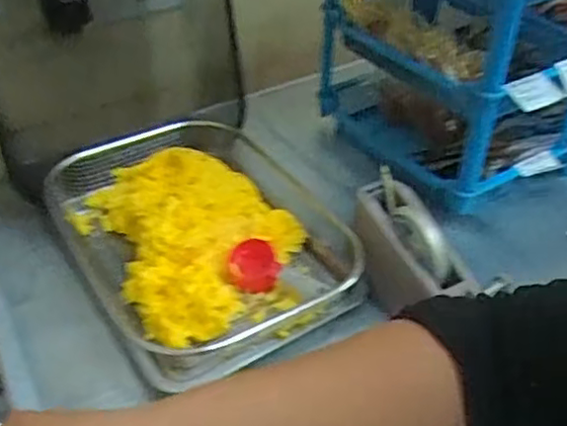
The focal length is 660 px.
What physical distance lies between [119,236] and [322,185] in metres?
0.296

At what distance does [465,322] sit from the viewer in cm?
38.2

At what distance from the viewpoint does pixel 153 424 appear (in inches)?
13.94

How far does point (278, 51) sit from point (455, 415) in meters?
1.244

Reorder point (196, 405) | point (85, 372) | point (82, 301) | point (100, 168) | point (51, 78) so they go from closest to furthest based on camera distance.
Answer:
1. point (196, 405)
2. point (85, 372)
3. point (82, 301)
4. point (100, 168)
5. point (51, 78)

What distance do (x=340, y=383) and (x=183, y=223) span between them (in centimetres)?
42.2

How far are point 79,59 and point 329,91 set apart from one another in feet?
1.265

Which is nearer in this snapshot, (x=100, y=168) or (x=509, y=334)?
(x=509, y=334)

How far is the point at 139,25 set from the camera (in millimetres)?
1004

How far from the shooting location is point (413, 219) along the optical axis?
704 mm

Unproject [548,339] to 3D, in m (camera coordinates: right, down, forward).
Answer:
(0.141, 0.067, 0.363)

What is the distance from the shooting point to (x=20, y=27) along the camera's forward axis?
2.916 feet

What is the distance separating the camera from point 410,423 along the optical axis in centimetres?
37.9

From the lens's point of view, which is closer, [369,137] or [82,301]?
[82,301]

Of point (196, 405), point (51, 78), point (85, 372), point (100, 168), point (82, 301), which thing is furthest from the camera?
point (51, 78)

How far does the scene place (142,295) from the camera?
71.8 centimetres

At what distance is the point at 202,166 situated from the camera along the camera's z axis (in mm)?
852

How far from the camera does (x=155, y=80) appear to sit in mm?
1071

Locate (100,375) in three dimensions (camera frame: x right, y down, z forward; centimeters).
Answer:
(-18.3, 16.1, 65.3)

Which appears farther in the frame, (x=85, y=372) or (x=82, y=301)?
(x=82, y=301)

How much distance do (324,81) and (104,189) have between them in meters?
0.510

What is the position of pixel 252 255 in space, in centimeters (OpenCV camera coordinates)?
(-3.6, 4.8, 75.8)

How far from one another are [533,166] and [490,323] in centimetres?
55.1
